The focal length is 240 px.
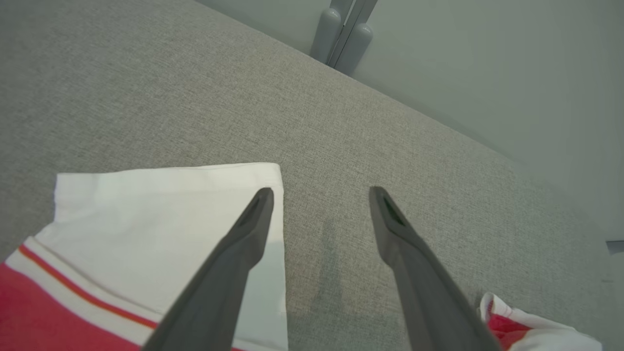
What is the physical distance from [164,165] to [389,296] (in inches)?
7.25

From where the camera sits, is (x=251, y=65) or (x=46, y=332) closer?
(x=46, y=332)

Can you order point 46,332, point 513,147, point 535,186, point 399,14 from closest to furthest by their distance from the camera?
1. point 46,332
2. point 535,186
3. point 399,14
4. point 513,147

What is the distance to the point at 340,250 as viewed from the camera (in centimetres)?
17.7

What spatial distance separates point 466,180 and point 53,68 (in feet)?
1.19

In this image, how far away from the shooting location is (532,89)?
42.5 cm

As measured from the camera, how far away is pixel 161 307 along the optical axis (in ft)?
0.45

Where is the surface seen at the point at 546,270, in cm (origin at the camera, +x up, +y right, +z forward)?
(-9.7, 23.4, 22.9)

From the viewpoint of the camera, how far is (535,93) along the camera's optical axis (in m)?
0.43

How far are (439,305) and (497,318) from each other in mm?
175

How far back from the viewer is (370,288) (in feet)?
0.57

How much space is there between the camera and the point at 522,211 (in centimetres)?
25.0

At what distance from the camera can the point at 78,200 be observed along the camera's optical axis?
0.14 m

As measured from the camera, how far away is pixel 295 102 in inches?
8.47

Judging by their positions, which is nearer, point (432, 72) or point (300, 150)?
point (300, 150)

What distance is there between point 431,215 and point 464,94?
407 mm

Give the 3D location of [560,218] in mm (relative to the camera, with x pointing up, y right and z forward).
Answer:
(-52, 288, 266)
